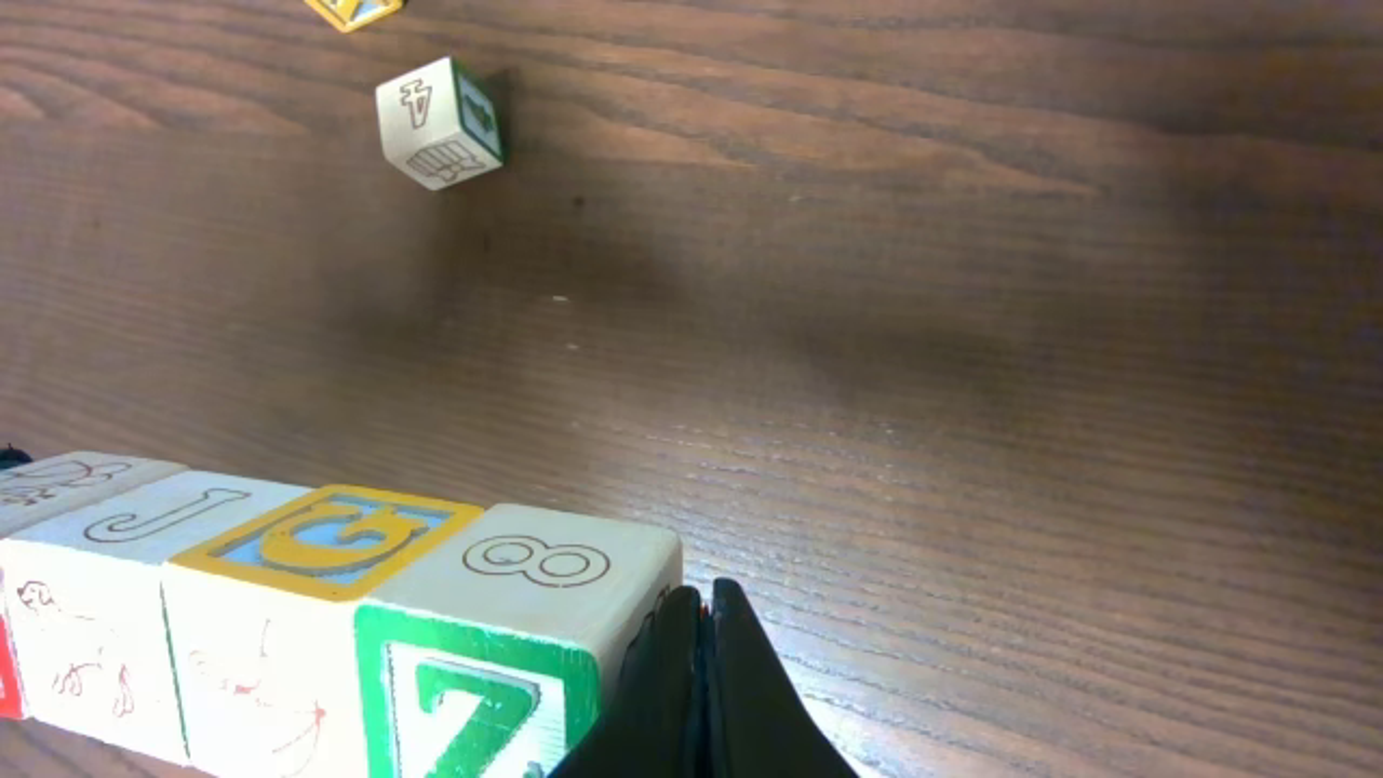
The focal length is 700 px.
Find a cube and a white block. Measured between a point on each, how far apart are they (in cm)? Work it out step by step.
Cube: pixel (439, 126), depth ≈ 22.9 cm
White block: pixel (83, 560), depth ≈ 9.5 cm
Offset across the image ≈ 10.9 cm
Depth offset = 22.9 - 9.5 = 13.4 cm
Straight-line distance = sqrt(offset across the image^2 + depth offset^2) = sqrt(10.9^2 + 13.4^2) = 17.3 cm
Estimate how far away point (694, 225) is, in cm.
23.3
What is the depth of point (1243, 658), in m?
0.18
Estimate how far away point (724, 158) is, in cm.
23.4
